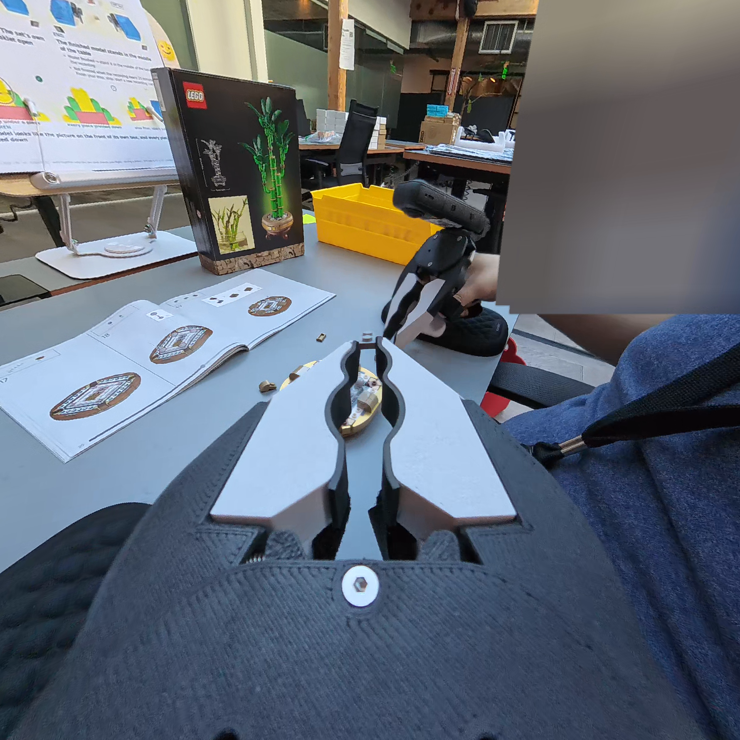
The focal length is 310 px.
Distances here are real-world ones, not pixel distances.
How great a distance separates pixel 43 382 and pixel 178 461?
188mm

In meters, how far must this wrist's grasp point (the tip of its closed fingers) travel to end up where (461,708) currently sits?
0.128

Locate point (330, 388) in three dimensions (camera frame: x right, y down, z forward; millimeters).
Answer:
(-13, 6, 101)

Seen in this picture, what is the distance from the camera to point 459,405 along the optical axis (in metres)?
0.094

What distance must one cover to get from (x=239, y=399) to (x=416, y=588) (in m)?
0.304

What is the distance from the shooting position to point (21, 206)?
8.773 ft

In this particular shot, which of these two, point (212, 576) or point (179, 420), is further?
point (179, 420)

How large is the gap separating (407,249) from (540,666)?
2.168ft

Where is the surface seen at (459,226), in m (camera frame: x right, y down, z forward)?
(0.102, -0.164, 0.355)

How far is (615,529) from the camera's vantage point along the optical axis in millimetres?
158

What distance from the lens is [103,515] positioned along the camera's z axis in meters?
0.203

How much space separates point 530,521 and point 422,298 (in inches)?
12.72

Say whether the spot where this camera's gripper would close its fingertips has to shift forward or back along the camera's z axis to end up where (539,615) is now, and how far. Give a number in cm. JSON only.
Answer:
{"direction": "back", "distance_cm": 10.6}

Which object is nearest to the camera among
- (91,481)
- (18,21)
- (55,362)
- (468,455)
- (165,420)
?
(468,455)

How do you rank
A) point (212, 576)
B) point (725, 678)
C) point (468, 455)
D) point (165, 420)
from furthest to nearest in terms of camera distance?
1. point (165, 420)
2. point (725, 678)
3. point (468, 455)
4. point (212, 576)

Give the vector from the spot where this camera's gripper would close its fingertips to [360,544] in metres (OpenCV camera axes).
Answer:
(-0.006, 0.139, 0.068)

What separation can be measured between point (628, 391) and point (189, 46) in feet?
18.466

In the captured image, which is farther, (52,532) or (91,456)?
(91,456)

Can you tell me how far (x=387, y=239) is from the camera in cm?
64.7

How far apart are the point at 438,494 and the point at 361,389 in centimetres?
25.4

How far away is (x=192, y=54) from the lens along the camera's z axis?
3.704 meters

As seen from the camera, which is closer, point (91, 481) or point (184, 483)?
point (184, 483)

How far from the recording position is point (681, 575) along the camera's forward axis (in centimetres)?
12.9

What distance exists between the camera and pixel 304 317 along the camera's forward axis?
0.458 m

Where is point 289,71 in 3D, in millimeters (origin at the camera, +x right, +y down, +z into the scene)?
(-1263, -4699, 4881)

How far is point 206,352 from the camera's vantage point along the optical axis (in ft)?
1.153

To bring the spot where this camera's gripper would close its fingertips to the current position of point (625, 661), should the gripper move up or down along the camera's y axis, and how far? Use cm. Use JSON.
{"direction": "down", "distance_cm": 5.7}
